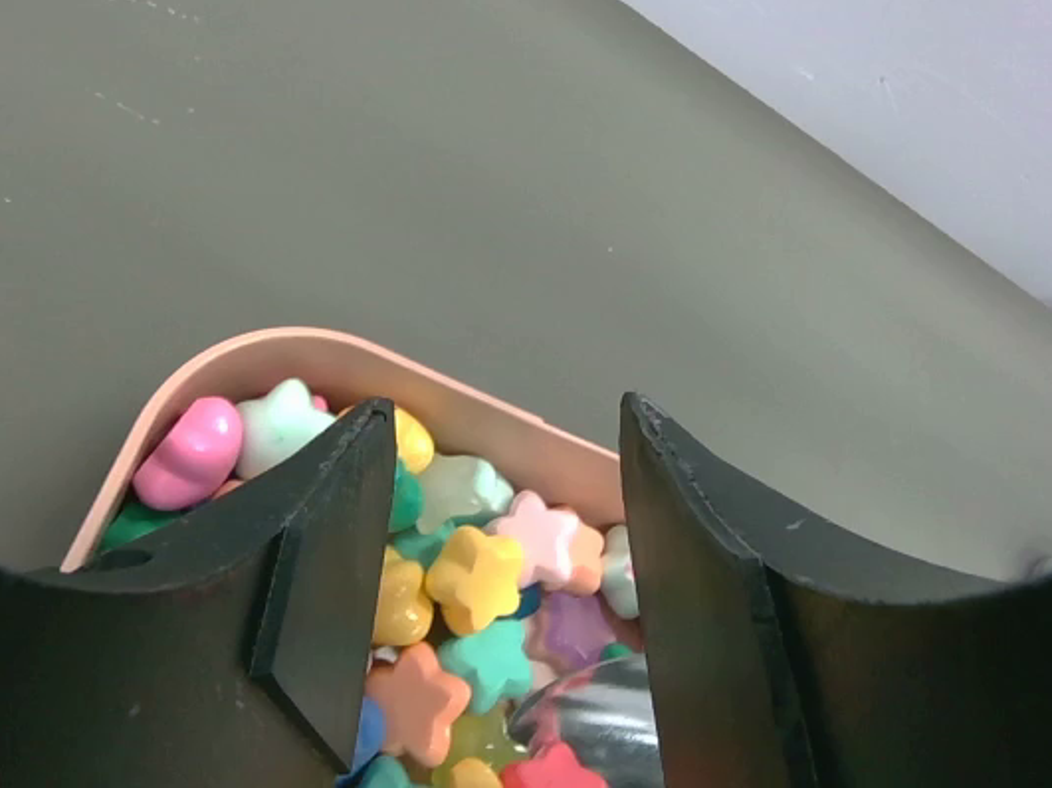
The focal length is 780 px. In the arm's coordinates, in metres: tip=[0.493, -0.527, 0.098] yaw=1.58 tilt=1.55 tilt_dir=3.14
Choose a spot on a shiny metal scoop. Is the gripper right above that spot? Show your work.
Shiny metal scoop: at (597, 707)
Going straight down, the gripper lands at: (417, 505)
Offset right in the image ≈ 0.050 m
Offset up in the image ≈ -0.038 m
Image right, in the arm's axes = (cos(yaw), sin(yaw)) = (cos(1.58), sin(1.58)) = (-0.009, 1.000)
Image up, in the arm's axes = (-sin(yaw), cos(yaw)) = (-1.000, -0.009)
Move = offset right × image right + offset up × image up = 0.050 × (-0.009, 1.000) + (-0.038) × (-1.000, -0.009) = (0.038, 0.050) m
Goal = tip + move = (0.493, -0.527) + (0.038, 0.050) = (0.531, -0.477) m
Length of the move = √(0.038² + 0.050²) = 0.063 m
Lined up (within 0.02 m)? 0.063 ≥ 0.02, so no
